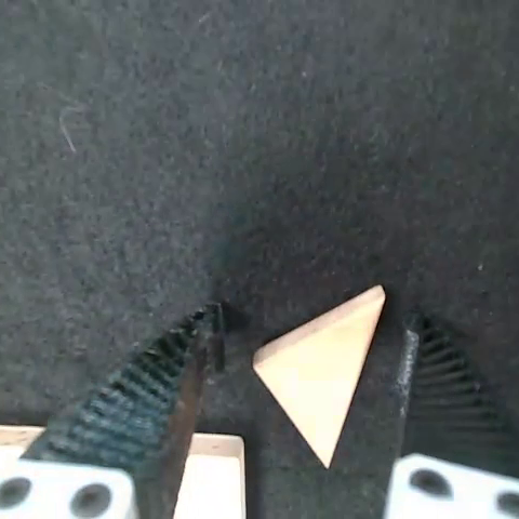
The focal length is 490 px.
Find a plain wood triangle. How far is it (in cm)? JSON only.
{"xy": [320, 362], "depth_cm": 12.0}
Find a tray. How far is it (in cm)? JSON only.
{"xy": [223, 462], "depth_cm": 13.5}
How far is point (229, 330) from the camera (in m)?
0.124
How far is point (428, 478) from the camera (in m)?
0.076
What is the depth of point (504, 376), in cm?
12.1
